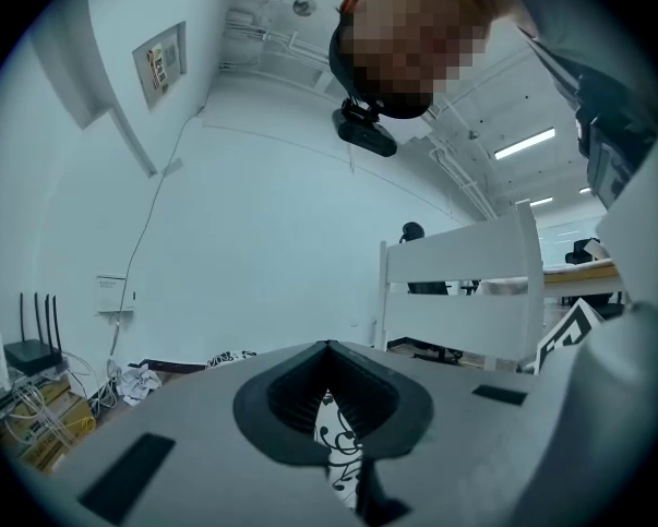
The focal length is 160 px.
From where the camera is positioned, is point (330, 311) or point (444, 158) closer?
point (330, 311)

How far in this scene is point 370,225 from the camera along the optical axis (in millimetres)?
1730

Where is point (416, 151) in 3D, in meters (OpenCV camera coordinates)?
(1.604, -2.056, 2.480)

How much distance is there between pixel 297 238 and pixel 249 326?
79.1 centimetres

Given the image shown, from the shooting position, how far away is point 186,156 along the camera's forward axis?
3.091 ft

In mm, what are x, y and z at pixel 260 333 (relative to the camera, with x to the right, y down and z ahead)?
(-517, 530, 1134)

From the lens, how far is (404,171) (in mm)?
2181

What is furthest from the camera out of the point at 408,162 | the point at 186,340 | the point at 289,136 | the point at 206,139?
the point at 408,162

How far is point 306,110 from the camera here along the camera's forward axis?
149.7cm

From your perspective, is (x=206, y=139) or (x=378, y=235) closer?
(x=206, y=139)

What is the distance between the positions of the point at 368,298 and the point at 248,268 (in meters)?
1.148

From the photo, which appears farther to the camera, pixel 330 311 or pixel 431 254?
pixel 330 311

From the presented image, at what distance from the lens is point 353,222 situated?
162.2cm

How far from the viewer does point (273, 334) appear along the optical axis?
1.179 metres

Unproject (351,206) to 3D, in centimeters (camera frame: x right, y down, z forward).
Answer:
(23.7, -58.4, 163.6)

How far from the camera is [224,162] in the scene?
3.601 ft

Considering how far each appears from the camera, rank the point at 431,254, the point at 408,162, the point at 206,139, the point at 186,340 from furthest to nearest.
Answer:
the point at 408,162 > the point at 206,139 > the point at 186,340 > the point at 431,254

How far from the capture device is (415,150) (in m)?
2.465

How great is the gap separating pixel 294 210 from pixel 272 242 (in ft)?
1.135

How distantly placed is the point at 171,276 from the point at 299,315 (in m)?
1.001

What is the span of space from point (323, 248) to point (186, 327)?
1246 mm

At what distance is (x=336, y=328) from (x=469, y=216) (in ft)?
14.451

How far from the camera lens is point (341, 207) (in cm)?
157.2
